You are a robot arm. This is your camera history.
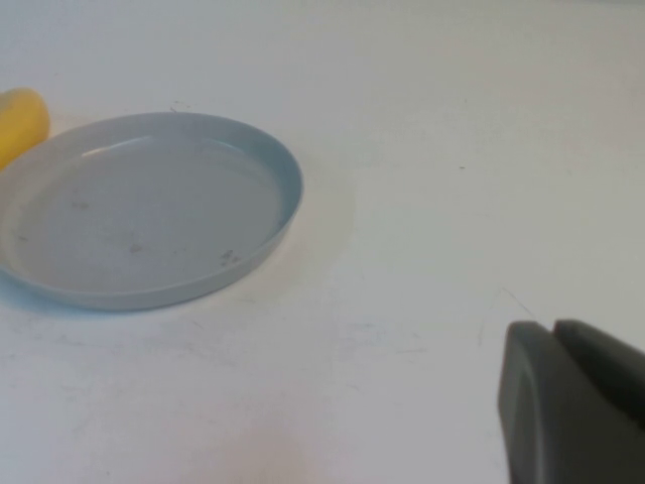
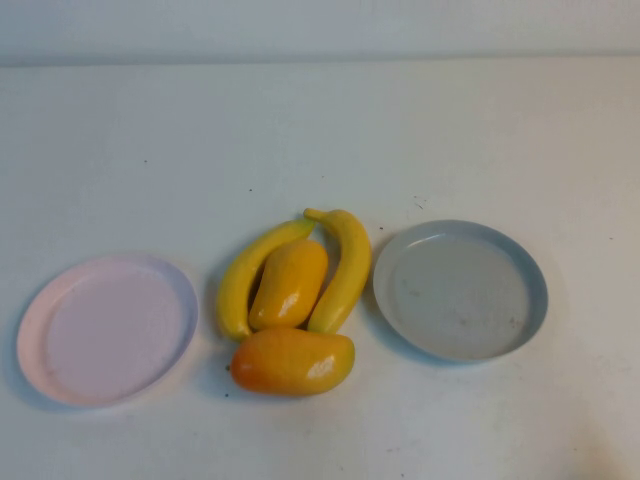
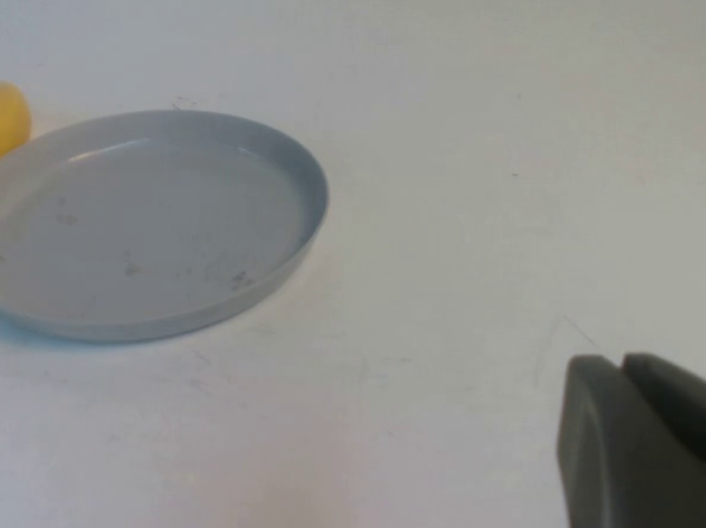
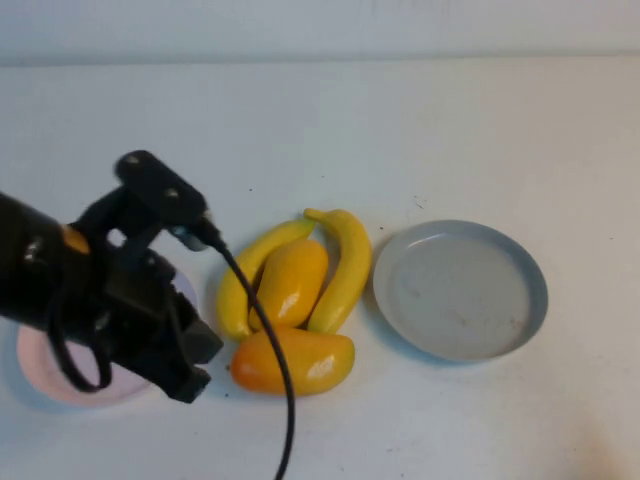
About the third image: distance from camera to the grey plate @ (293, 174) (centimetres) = 40.1
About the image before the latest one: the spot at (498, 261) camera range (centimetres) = 36.0
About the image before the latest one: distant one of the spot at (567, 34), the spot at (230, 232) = spot at (567, 34)
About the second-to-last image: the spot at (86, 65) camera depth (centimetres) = 51.9
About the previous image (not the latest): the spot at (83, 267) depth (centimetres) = 35.2
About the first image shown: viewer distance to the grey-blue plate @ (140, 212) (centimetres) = 37.6
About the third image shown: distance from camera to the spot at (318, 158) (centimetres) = 42.9
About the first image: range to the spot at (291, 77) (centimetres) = 51.3
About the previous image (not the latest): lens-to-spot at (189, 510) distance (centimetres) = 25.9
